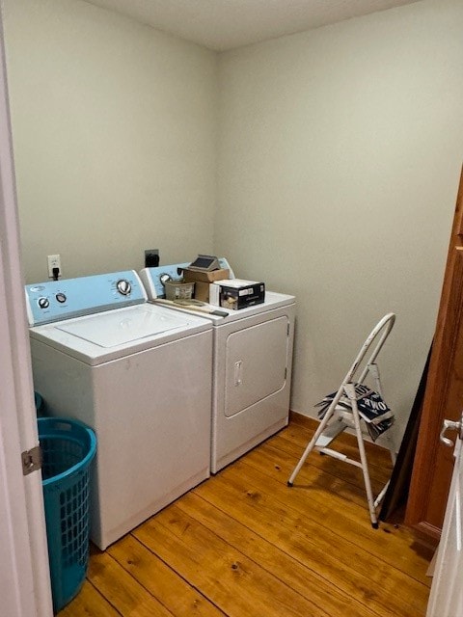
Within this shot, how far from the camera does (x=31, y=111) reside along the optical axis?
200 centimetres

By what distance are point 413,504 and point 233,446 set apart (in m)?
0.97

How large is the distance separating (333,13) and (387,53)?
0.34 m

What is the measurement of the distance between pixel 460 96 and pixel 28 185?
2.06 m

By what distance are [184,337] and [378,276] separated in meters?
1.16

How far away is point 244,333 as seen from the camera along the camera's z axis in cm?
227

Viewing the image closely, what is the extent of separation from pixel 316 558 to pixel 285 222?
5.96 feet

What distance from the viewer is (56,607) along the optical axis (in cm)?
153

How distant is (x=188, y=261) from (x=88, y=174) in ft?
2.90

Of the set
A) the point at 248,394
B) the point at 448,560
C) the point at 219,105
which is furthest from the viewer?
the point at 219,105

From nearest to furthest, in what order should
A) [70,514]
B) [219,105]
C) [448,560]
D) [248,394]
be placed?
[448,560] < [70,514] < [248,394] < [219,105]

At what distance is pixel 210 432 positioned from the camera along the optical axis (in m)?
2.23

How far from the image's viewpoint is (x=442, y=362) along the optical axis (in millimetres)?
1562

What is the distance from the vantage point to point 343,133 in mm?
2357

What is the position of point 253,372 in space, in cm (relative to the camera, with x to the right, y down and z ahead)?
(12, 36, 239)

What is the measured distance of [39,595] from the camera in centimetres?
106

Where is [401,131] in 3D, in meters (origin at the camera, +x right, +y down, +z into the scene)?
(0.86, -0.89, 2.17)

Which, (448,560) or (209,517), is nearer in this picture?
(448,560)

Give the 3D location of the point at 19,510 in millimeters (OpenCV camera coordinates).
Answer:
(-469, 447, 950)

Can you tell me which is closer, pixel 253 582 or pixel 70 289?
pixel 253 582

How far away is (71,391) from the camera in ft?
5.68

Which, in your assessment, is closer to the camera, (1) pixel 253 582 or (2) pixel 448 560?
(2) pixel 448 560

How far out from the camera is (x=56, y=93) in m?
2.07
